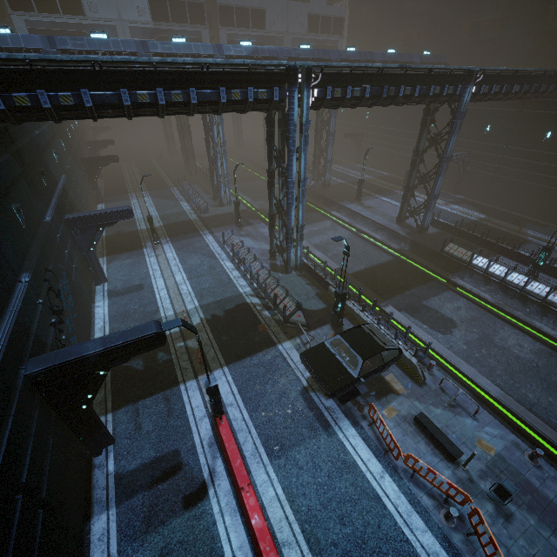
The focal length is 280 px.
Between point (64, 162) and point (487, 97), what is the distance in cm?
3318

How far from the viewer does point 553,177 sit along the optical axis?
2609 cm

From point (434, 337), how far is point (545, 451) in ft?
21.4

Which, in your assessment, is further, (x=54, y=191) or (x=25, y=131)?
(x=54, y=191)

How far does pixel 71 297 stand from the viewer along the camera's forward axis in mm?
13359

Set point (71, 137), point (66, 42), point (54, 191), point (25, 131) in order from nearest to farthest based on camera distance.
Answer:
point (25, 131), point (54, 191), point (66, 42), point (71, 137)

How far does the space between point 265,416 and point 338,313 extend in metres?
6.40

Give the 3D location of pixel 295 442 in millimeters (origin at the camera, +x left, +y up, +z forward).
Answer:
(-653, -6314, 10719)

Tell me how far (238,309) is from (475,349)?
45.5ft

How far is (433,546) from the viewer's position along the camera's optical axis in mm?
8305

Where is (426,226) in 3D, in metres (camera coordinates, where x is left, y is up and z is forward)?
(-13.35, 4.69, 25.20)

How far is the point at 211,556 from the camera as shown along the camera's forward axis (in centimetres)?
814

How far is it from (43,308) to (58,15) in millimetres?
46008

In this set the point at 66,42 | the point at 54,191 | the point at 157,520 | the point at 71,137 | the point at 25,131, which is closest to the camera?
the point at 157,520

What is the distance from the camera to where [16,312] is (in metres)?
8.16

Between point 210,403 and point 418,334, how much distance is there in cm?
1176

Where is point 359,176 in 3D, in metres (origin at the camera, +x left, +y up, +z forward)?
(-12.04, 15.14, 41.22)

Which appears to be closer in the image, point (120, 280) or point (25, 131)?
point (25, 131)

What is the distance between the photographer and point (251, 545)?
27.4 ft

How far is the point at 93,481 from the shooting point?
970 cm

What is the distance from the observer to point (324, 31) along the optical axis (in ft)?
164

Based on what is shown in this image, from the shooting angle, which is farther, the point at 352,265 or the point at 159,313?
the point at 352,265

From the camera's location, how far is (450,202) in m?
32.1
